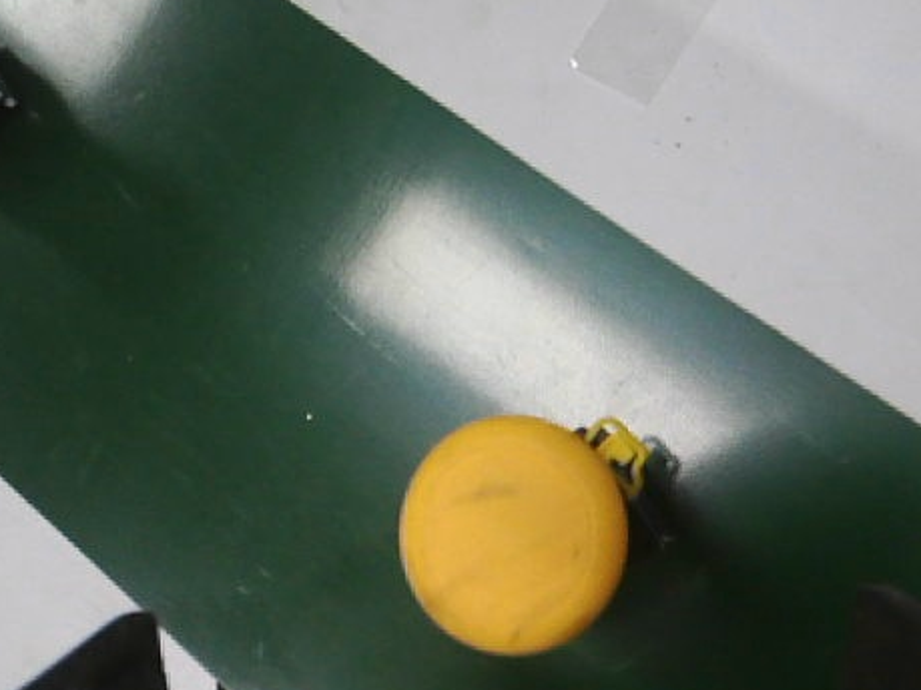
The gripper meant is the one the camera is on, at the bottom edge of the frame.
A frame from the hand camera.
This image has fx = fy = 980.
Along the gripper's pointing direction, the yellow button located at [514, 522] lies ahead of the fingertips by 4 centimetres.
